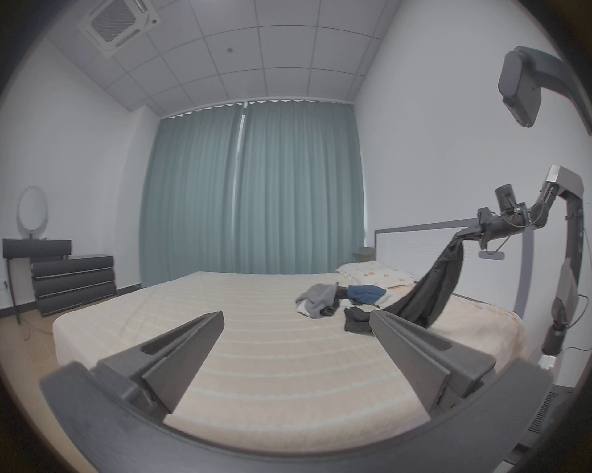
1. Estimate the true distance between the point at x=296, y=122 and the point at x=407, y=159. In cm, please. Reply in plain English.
The distance is about 163 cm.
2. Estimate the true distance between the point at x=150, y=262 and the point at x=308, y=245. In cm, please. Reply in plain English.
The distance is about 237 cm.
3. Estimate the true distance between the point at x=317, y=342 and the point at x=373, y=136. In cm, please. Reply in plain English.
The distance is about 211 cm.
